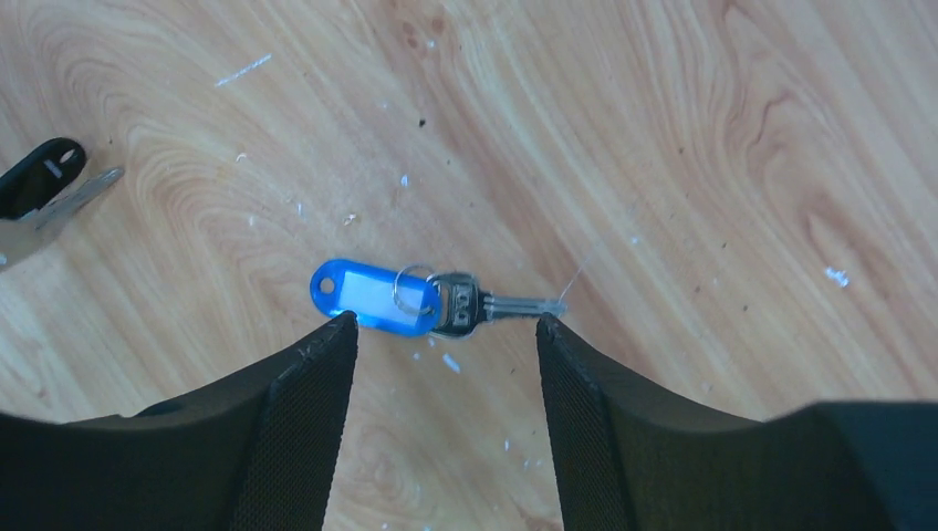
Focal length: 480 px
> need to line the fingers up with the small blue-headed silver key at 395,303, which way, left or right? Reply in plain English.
Should be left.
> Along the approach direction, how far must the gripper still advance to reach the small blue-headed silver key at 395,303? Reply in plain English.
1.9 centimetres.
